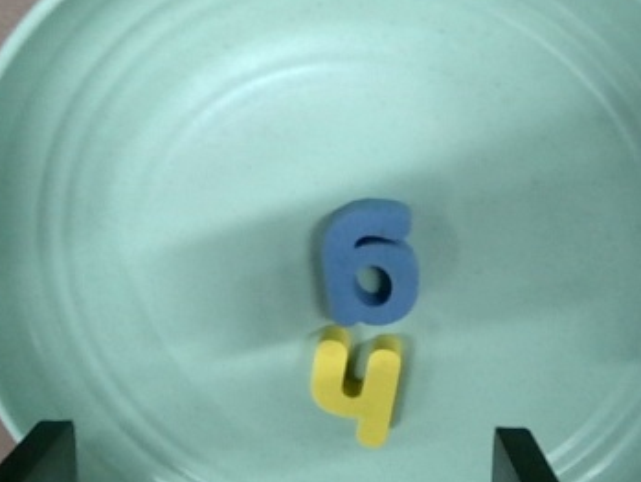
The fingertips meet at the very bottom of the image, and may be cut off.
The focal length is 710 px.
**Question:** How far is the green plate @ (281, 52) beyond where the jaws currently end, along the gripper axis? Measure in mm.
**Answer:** 16 mm ahead.

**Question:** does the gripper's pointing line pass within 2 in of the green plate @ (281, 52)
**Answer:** No.

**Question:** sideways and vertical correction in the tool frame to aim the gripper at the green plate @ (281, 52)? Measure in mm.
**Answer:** You'd move 1 mm left and 95 mm up.

